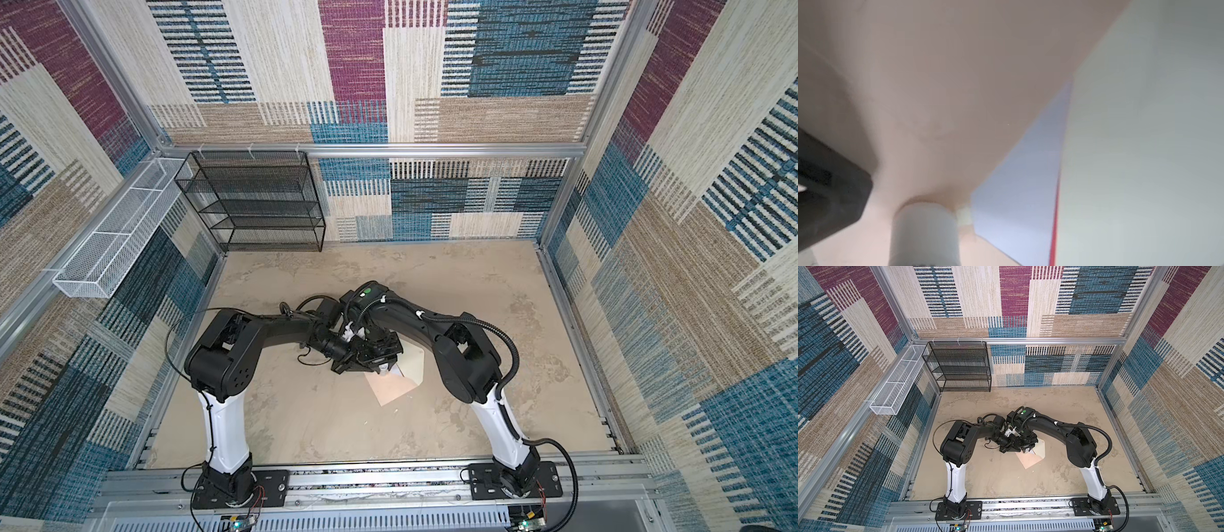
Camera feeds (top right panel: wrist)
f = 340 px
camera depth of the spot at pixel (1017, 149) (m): 0.106
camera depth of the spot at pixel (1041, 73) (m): 0.097
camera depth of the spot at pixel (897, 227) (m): 0.103
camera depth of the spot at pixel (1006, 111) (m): 0.100
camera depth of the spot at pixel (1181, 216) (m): 0.131
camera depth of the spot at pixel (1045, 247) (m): 0.128
